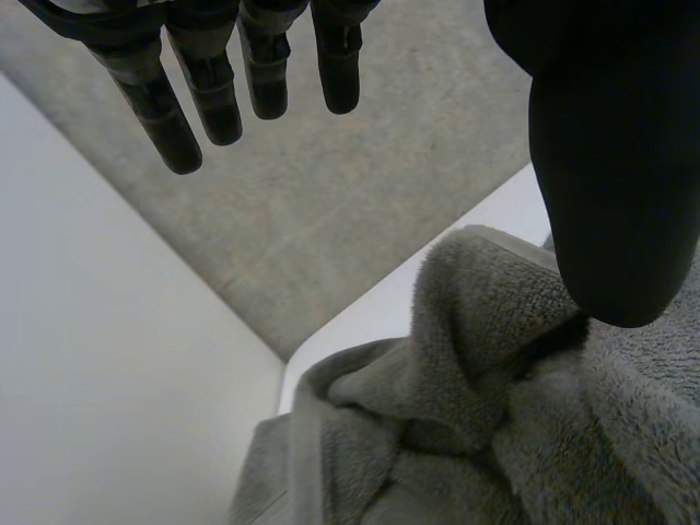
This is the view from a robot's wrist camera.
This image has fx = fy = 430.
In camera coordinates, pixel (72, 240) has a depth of 16.7 inches.
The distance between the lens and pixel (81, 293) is 15.3 inches.
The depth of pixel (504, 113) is 22.2 inches.
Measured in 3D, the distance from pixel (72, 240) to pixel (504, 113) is 20.9 inches.
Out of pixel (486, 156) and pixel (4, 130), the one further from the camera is pixel (486, 156).
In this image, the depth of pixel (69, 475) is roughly 11.0 inches.
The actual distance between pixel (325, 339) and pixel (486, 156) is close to 12.9 inches.
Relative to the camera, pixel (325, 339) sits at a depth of 22.8 inches.
